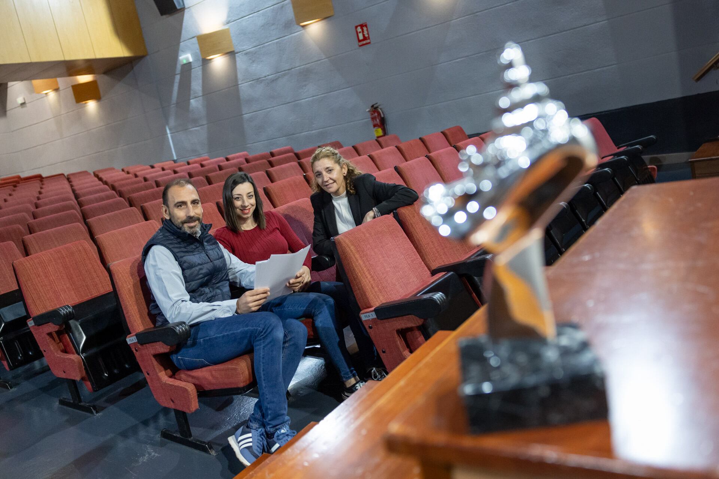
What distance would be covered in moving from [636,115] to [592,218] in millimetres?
2259

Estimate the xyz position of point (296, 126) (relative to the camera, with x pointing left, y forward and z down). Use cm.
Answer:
(75, 680, -134)

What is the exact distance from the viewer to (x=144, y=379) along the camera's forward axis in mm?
2248

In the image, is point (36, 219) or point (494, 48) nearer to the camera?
point (36, 219)

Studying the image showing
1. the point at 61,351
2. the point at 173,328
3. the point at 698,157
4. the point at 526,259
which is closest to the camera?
the point at 526,259

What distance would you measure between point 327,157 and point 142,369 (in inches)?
39.2

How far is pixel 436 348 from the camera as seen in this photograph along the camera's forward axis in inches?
24.1

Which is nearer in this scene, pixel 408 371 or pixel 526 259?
pixel 526 259

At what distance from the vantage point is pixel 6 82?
31.5ft

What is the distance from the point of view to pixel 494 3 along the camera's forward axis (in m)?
5.13

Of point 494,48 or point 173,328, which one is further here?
point 494,48

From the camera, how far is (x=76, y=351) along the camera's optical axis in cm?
186

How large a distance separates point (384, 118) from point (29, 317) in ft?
14.5

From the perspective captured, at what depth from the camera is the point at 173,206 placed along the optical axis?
1686mm

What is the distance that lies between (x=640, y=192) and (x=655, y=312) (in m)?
0.56

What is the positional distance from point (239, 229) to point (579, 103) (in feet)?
12.7

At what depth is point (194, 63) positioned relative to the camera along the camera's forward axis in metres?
7.38

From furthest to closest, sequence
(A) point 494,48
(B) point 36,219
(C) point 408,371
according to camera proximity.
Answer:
(A) point 494,48, (B) point 36,219, (C) point 408,371

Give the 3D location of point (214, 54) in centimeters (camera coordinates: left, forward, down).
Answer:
(178, 706, -227)

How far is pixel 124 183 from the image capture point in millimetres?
5164

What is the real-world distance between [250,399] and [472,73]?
432 cm

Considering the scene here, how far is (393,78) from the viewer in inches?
232

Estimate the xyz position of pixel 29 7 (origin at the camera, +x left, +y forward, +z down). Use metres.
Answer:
(3.95, 6.87, -2.78)
